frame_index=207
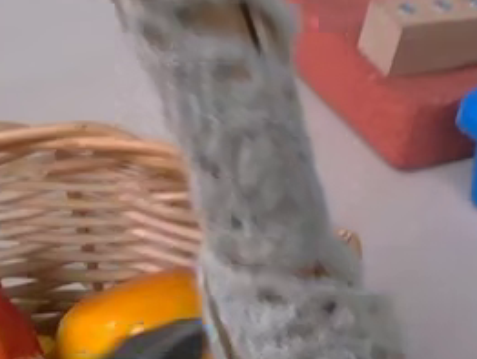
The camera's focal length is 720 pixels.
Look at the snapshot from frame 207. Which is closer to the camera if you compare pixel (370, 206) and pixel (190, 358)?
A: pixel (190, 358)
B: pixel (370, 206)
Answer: A: pixel (190, 358)
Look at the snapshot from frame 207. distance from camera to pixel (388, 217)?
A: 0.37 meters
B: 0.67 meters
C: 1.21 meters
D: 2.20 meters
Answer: A: 0.37 meters
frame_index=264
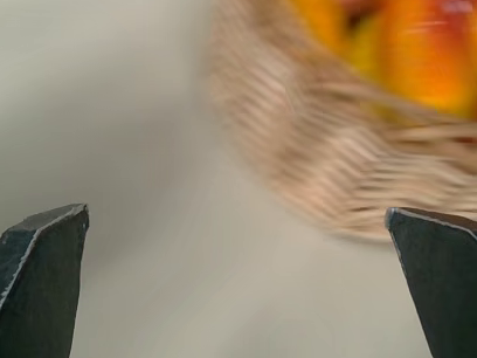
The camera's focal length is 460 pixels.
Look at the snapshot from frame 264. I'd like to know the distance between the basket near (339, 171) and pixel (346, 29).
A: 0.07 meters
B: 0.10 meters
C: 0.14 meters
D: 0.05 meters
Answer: B: 0.10 meters
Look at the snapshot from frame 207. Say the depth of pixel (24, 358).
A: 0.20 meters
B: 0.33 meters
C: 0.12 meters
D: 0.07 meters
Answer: A: 0.20 meters
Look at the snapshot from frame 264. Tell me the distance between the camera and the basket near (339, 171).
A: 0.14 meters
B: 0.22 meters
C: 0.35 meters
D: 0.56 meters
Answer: B: 0.22 meters
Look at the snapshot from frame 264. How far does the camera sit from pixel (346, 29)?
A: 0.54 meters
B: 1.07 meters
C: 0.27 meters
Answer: C: 0.27 meters
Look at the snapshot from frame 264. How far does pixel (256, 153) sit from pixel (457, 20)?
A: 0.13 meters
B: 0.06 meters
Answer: A: 0.13 meters
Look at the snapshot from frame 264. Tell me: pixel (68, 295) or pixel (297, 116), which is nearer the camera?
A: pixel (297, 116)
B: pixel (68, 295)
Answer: B: pixel (68, 295)
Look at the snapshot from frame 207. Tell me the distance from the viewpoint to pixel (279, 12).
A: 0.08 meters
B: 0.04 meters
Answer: A: 0.08 meters
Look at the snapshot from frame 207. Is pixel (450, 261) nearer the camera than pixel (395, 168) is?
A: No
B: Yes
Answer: B: Yes
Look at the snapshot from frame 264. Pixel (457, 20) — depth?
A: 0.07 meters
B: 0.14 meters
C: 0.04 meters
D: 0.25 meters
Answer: D: 0.25 meters
